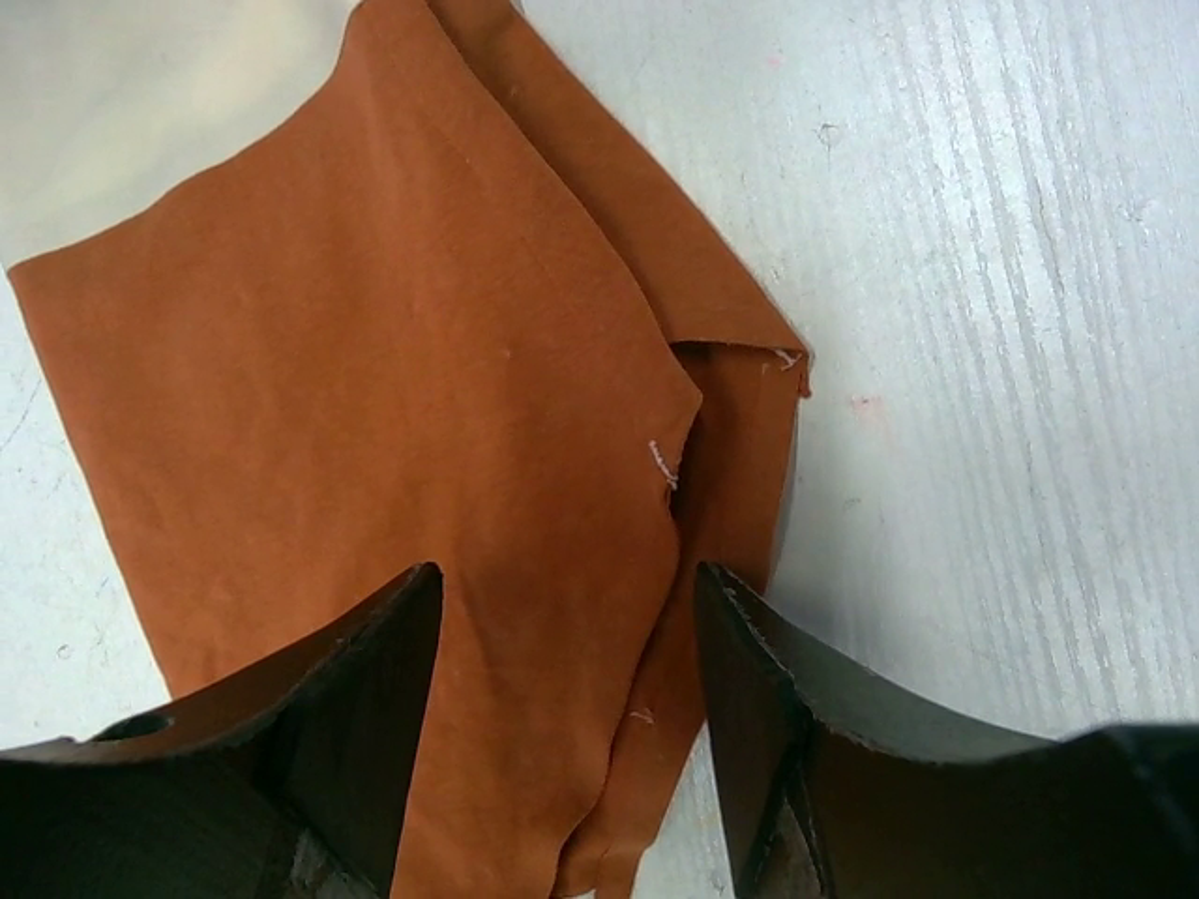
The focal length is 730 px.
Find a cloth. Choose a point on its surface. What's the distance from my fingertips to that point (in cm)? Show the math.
Where the fingertips would meet: pixel (571, 576), depth ≈ 14.8 cm
Cloth: pixel (371, 351), depth ≈ 16.5 cm
Forward = object depth - fingertip depth = 16.5 - 14.8 = 1.7 cm
Right of the fingertips ≈ -4.6 cm
Down from the fingertips ≈ -4.8 cm
Total distance = √(forward² + right² + down²) = √(1.7² + (-4.6)² + (-4.8)²) = 6.9 cm
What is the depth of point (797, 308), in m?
0.140
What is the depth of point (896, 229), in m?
0.133
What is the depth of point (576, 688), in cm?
15.6
